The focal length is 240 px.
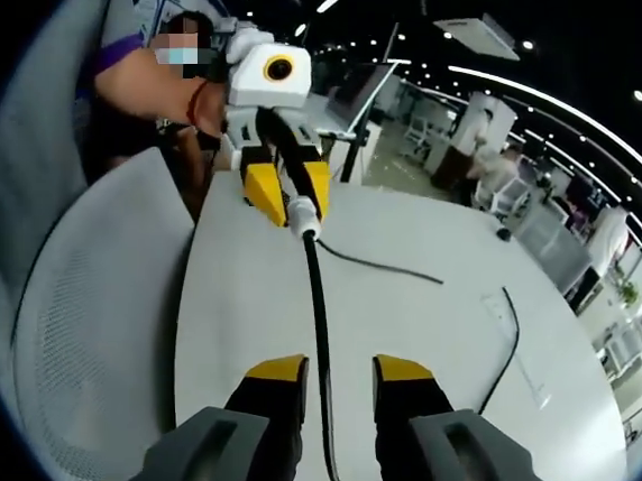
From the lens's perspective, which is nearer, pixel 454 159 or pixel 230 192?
pixel 230 192

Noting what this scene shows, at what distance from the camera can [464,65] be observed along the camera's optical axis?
325.0cm

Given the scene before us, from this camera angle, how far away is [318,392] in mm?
236

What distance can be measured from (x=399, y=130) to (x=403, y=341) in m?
5.23

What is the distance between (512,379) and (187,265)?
608 millimetres

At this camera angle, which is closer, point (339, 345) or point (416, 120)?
point (339, 345)

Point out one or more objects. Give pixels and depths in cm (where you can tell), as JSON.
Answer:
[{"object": "cable", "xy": [319, 301]}, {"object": "gland", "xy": [305, 223], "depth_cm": 15.0}]

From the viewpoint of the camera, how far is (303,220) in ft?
0.49

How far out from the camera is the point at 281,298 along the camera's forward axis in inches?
13.06

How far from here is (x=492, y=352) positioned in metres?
0.33

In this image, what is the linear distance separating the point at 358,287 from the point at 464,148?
354.9 centimetres

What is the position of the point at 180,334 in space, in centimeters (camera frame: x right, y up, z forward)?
(-17.8, -11.7, 24.4)

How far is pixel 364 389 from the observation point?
0.25 metres

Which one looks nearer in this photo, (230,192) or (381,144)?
(230,192)

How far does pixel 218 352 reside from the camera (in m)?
0.24

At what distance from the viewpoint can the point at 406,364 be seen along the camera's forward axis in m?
0.09

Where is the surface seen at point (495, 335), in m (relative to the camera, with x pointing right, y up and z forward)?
(0.352, -0.194, 0.360)

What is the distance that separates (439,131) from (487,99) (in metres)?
1.34
